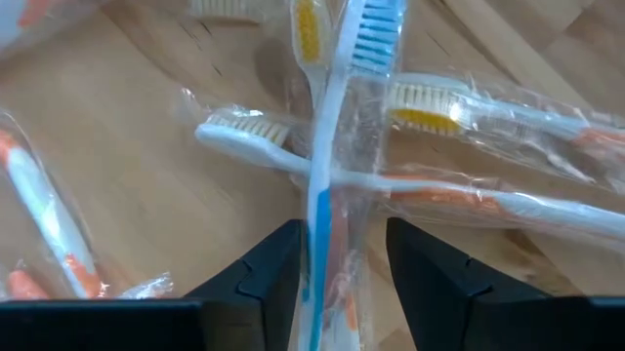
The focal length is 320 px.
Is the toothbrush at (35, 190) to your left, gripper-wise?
Yep.

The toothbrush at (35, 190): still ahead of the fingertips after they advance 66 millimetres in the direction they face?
Nope.

